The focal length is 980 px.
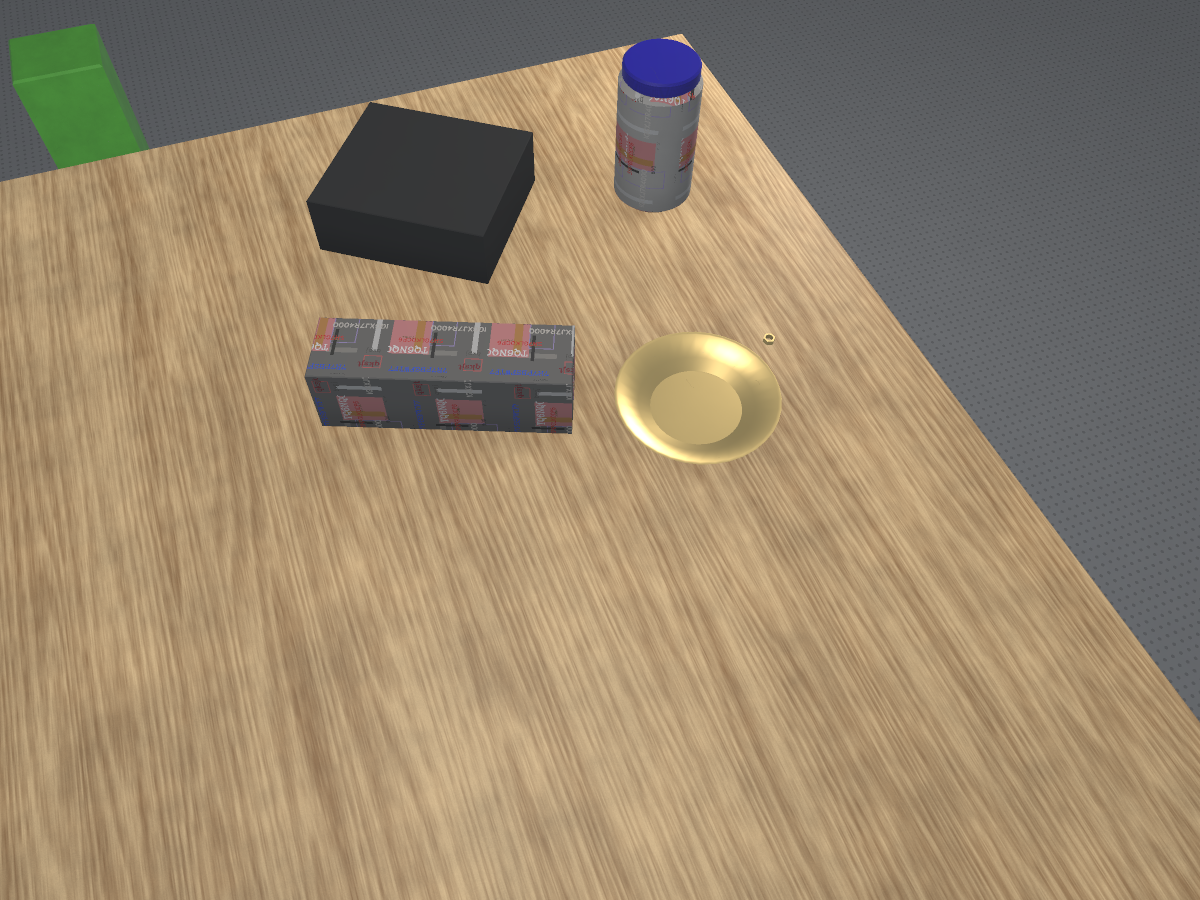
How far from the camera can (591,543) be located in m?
0.774

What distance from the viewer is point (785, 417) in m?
0.849

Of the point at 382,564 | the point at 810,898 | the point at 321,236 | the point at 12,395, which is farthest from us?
the point at 321,236

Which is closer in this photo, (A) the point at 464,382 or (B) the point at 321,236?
(A) the point at 464,382

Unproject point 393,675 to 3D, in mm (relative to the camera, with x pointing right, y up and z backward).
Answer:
(-150, -164, -709)

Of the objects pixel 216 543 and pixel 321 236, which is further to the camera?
pixel 321 236

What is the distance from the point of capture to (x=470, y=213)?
897 mm

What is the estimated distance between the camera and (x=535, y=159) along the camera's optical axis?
1036 millimetres

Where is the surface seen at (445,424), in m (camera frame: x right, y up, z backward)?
(-0.131, 0.022, -0.827)

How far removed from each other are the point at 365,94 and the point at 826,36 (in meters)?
1.184

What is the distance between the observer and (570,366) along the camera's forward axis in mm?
789

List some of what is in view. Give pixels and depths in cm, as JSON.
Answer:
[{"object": "jar", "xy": [657, 124], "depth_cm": 89.8}, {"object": "box", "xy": [424, 192], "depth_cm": 91.2}]

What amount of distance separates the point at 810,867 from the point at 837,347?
0.454 meters

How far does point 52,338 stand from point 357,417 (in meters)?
0.306

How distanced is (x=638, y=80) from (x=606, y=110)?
219 millimetres

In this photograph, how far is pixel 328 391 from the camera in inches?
31.23

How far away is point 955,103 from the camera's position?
2.383 metres

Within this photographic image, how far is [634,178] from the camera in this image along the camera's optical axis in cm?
95.7
